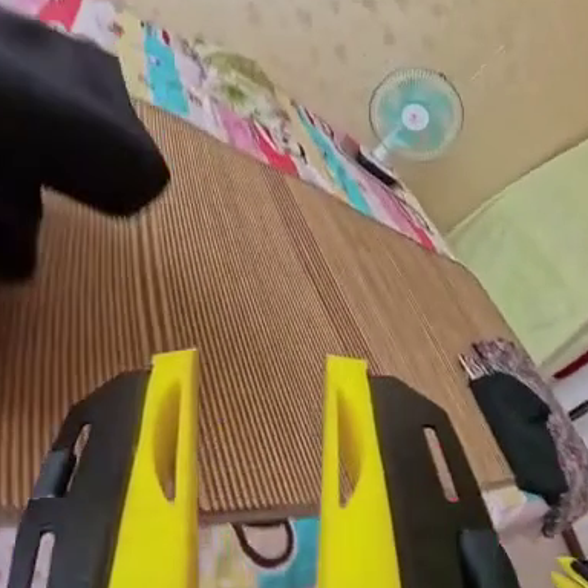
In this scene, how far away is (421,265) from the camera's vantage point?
3.834 feet

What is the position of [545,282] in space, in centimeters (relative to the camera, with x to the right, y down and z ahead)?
(125.3, -9.3, 197.5)

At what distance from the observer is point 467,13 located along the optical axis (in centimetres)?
147.0

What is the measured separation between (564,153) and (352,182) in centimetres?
158.1

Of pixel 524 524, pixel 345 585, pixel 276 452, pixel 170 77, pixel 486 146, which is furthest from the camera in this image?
pixel 486 146

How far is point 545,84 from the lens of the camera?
70.53 inches

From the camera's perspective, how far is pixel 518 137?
6.581ft

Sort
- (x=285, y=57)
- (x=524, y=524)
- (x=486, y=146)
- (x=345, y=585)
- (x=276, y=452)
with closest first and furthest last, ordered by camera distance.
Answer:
1. (x=345, y=585)
2. (x=276, y=452)
3. (x=524, y=524)
4. (x=285, y=57)
5. (x=486, y=146)

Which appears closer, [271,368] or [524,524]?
[271,368]

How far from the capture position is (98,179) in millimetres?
227

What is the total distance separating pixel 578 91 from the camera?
72.63 inches

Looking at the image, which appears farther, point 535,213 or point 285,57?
point 535,213

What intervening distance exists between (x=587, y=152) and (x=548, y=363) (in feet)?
3.847

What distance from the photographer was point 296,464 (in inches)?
15.98

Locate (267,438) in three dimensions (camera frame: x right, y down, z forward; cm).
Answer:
(-2.6, 14.1, 40.8)

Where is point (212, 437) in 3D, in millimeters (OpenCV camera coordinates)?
(-73, 126, 364)

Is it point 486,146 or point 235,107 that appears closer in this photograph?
point 235,107

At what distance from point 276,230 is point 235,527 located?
1.743 ft

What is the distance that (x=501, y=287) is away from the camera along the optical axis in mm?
2129

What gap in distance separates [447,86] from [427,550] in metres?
1.623

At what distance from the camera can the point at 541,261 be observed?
2.020 meters

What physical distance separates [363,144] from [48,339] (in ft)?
5.568

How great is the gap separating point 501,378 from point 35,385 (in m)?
0.890
